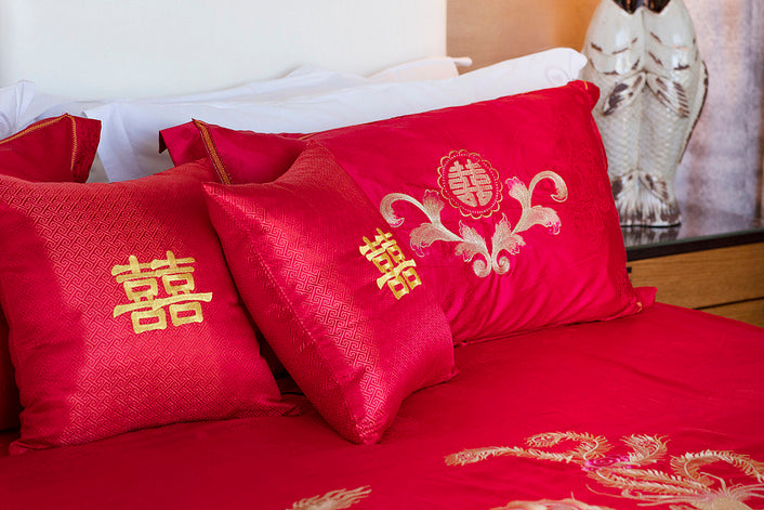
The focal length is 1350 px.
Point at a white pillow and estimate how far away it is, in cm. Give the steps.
Position in the image: (316, 108)
Endpoints: (100, 143), (584, 61)
Size in the image = sqrt((584 - 100)^2 + (143 - 61)^2) = 491 px
Actual size ≈ 68.7 cm
Distance = focal length * actual size / size in the image = 1350 * 68.7 / 491 = 188.9 cm
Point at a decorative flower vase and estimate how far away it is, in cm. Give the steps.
Position in the image: (644, 103)
Endpoints: (642, 8), (648, 224)
Size in the image = sqrt((648 - 642)^2 + (224 - 8)^2) = 216 px
Actual size ≈ 34.9 cm
Distance = focal length * actual size / size in the image = 1350 * 34.9 / 216 = 218.1 cm
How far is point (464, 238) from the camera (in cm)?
165.4
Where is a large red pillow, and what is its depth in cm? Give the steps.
Position in the image: (487, 205)
Endpoints: (211, 127), (649, 292)
Size in the image = sqrt((649 - 211)^2 + (292 - 127)^2) = 468 px
Actual size ≈ 58.8 cm
Distance = focal length * actual size / size in the image = 1350 * 58.8 / 468 = 169.6 cm
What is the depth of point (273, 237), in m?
1.454
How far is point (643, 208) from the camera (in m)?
2.219
